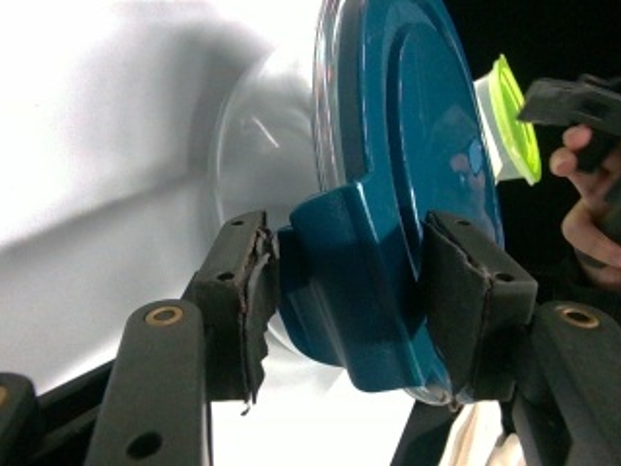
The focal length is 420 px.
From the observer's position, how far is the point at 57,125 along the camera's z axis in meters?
0.12

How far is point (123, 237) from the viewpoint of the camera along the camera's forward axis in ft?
0.41

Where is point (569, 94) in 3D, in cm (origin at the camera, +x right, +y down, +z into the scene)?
(14.6, -7.8, 23.7)

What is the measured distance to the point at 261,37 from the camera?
0.657ft

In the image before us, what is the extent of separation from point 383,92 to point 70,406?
9.3 centimetres

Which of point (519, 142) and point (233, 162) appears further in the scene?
point (519, 142)

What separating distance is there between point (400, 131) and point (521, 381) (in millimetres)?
64

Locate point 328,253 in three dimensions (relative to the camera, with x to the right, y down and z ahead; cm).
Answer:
(0.4, 0.5, 9.5)

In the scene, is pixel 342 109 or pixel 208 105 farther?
pixel 208 105

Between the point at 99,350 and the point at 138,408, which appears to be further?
the point at 99,350

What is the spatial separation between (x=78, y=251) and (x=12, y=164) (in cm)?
2.7

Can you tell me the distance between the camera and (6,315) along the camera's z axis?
9.7cm

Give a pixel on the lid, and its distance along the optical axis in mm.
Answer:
[400,146], 106 mm

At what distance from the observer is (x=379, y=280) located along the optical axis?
9.3 centimetres

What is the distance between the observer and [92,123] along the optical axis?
125 mm

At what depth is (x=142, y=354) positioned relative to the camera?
59 millimetres

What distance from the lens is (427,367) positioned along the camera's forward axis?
102mm

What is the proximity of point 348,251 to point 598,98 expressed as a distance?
0.23 m
